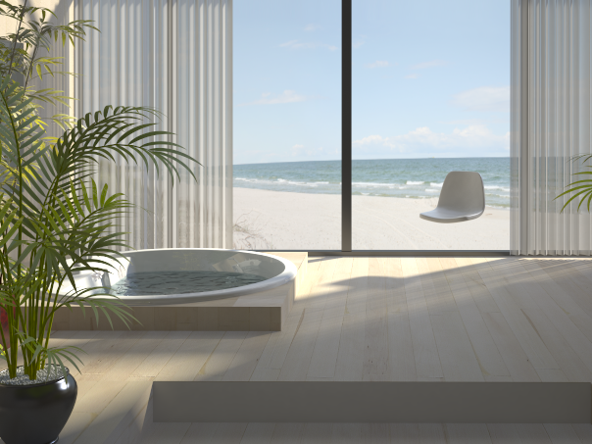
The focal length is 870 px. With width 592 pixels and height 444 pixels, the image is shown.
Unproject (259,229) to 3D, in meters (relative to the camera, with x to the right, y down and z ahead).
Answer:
(-0.69, 0.14, 16.94)

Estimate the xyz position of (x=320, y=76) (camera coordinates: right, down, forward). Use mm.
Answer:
(474, -2796, 16635)

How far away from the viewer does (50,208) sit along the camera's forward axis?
2977 mm

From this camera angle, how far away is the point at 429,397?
146 inches

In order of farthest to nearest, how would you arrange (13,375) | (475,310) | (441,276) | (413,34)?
1. (413,34)
2. (441,276)
3. (475,310)
4. (13,375)

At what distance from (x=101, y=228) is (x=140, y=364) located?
1133mm

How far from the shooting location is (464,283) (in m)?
5.64

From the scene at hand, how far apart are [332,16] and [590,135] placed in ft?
35.4

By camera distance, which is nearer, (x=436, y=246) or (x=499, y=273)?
(x=499, y=273)

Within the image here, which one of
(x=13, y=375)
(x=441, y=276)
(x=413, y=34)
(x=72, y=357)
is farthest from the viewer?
(x=413, y=34)

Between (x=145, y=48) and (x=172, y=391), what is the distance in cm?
344

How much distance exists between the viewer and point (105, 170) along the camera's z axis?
670 cm

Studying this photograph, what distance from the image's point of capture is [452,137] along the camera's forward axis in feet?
54.4

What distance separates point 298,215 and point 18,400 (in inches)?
551

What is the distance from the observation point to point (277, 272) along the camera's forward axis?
568cm

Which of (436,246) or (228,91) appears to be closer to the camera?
(228,91)

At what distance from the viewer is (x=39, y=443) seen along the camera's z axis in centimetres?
312

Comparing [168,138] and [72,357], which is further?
[168,138]

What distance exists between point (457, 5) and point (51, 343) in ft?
43.9

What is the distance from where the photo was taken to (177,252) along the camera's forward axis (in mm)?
6163

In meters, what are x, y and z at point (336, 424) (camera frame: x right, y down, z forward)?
(0.17, 0.84, 3.75)

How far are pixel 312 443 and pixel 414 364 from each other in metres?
0.66

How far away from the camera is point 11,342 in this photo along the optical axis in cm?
311
